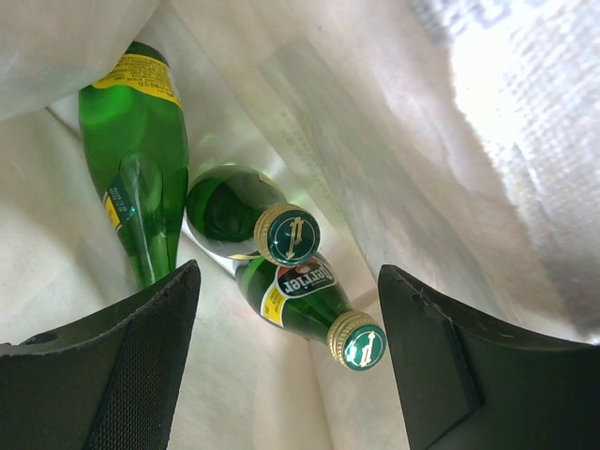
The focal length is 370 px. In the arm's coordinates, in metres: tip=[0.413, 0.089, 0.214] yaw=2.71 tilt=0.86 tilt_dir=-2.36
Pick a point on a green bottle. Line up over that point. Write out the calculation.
Green bottle: pixel (132, 124)
Where the gripper would land: (215, 229)
Offset right in the image ≈ -0.061 m
Offset up in the image ≈ 0.073 m
Image right, in the arm's axes = (cos(yaw), sin(yaw)) = (cos(2.71), sin(2.71)) = (-0.908, 0.418)
Image up, in the arm's axes = (-sin(yaw), cos(yaw)) = (-0.418, -0.908)
Move = offset right × image right + offset up × image up = -0.061 × (-0.908, 0.418) + 0.073 × (-0.418, -0.908) = (0.025, -0.092) m
Goal = tip + move = (0.413, 0.089) + (0.025, -0.092) = (0.438, -0.003) m
Length of the move = √(0.025² + (-0.092)²) = 0.095 m
Lined up before the move (within 0.02 m)? 0.095 ≥ 0.02, so no
